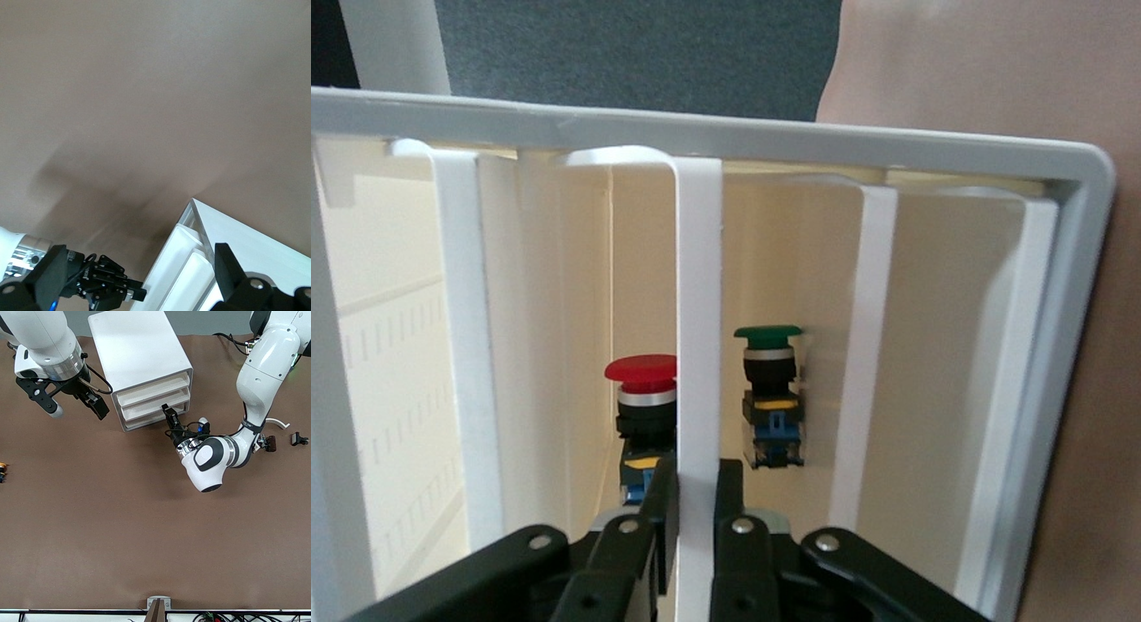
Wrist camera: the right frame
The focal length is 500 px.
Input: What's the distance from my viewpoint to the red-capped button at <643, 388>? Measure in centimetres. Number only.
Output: 22.7
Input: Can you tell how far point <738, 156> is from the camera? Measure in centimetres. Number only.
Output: 16.2
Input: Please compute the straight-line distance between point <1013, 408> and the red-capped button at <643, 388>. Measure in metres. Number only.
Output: 0.157
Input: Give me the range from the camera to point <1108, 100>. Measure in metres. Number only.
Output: 0.191
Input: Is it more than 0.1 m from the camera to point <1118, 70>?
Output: Yes.
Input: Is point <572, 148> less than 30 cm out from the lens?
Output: Yes.
